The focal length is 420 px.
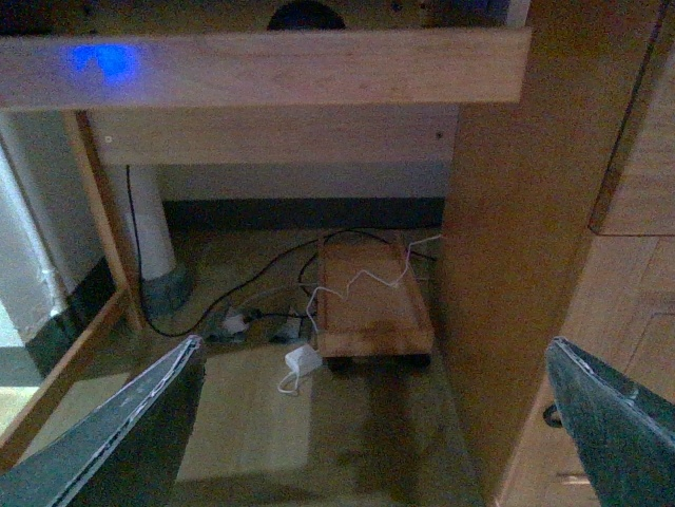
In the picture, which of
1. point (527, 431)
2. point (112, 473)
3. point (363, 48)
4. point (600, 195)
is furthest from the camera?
point (527, 431)

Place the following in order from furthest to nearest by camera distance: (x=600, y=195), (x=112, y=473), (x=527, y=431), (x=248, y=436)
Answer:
1. (x=248, y=436)
2. (x=527, y=431)
3. (x=600, y=195)
4. (x=112, y=473)

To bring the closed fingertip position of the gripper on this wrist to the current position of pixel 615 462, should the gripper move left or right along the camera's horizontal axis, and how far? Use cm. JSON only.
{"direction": "right", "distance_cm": 4.6}

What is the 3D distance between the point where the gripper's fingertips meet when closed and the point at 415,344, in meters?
0.877

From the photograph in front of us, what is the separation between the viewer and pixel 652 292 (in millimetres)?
425

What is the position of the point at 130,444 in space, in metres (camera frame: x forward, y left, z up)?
(0.071, 0.035, -0.032)

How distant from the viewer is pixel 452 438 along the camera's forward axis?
2.667 feet

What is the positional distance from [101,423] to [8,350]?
976 millimetres

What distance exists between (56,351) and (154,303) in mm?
262

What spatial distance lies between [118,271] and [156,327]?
20.7 cm

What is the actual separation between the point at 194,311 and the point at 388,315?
0.527 meters

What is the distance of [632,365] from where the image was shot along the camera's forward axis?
482mm

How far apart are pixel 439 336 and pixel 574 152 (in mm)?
556

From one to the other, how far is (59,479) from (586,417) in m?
0.096

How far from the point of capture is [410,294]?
111.8 cm

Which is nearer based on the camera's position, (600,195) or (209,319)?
(600,195)

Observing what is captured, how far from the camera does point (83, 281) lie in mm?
936

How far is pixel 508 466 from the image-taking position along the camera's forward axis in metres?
0.594

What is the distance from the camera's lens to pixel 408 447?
79.6 cm

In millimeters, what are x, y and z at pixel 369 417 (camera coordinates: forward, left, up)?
(854, -65, -324)

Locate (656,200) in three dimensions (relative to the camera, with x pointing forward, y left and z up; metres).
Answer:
(0.370, -0.284, 0.052)

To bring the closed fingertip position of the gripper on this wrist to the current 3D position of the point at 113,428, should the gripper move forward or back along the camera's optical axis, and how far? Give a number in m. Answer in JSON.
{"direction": "back", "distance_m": 0.031}

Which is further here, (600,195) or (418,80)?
(600,195)

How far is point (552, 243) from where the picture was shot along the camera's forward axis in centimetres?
45.5

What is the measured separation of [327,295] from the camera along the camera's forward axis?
1.111m

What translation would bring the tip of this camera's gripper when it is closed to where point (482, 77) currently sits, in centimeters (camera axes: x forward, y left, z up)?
(18.7, -9.2, 14.7)

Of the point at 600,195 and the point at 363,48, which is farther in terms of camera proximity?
the point at 600,195
